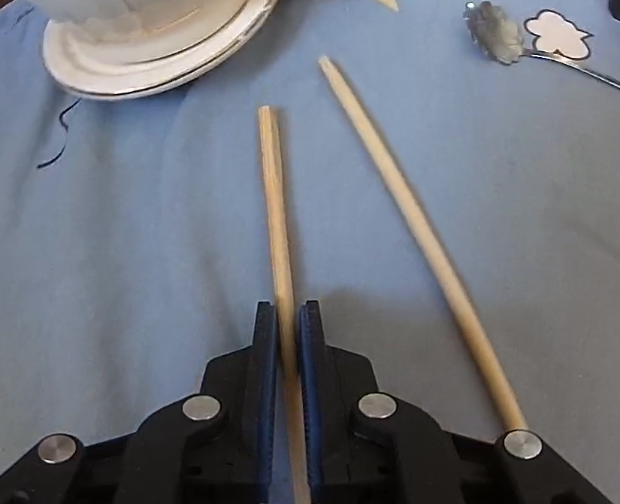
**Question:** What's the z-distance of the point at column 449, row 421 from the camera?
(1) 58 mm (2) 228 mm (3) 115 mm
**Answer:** 3

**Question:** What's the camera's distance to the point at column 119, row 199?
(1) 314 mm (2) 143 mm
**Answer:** 2

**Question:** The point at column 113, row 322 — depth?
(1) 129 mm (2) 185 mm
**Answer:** 1

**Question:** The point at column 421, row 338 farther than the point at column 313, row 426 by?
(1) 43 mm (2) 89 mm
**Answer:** 1

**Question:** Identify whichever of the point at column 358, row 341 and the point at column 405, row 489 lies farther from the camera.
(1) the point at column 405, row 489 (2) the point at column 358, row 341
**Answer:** 2

